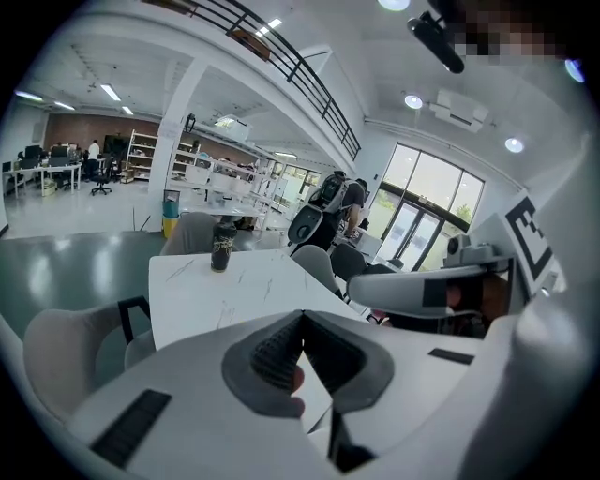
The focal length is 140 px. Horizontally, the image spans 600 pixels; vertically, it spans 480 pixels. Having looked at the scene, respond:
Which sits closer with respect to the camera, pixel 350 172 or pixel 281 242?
pixel 281 242

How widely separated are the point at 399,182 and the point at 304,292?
5314 millimetres

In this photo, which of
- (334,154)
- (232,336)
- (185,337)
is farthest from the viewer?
(334,154)

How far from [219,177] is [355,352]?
2577 mm

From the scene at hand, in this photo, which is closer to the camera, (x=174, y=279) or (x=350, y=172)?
(x=174, y=279)

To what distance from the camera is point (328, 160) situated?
3966mm

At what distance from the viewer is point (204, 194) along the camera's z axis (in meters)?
2.23

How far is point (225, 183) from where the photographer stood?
209.6 cm

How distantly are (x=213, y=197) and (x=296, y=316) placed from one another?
2.78 metres

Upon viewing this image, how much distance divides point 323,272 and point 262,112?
3.31 meters

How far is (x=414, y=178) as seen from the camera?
146.92 inches

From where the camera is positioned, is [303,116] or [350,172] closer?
[303,116]

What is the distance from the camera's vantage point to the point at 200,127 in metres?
1.35

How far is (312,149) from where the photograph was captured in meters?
3.73

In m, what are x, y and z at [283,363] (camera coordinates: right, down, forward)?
(-0.011, 0.082, 0.077)

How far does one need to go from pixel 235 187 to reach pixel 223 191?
0.22m

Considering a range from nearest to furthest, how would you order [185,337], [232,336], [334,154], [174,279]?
[232,336] → [185,337] → [174,279] → [334,154]

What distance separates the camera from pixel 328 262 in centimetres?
105.5

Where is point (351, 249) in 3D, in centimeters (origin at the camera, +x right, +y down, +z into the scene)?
(53.4, 9.5, 142.5)

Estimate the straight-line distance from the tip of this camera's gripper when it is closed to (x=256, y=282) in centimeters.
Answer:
48.1

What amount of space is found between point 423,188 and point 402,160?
47.36 inches

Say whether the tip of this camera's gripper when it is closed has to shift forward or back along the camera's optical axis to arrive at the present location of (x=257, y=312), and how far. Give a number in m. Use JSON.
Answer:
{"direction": "forward", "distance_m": 0.306}

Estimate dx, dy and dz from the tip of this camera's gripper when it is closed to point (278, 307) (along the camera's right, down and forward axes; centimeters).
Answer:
(-8.2, 18.4, 35.9)

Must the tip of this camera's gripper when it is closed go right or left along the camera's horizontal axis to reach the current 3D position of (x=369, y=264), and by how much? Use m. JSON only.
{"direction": "right", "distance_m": 0.774}

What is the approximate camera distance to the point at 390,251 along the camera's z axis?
435.3cm

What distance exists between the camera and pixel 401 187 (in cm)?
402.5

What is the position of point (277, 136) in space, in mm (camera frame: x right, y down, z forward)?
(-641, -3066, 3570)
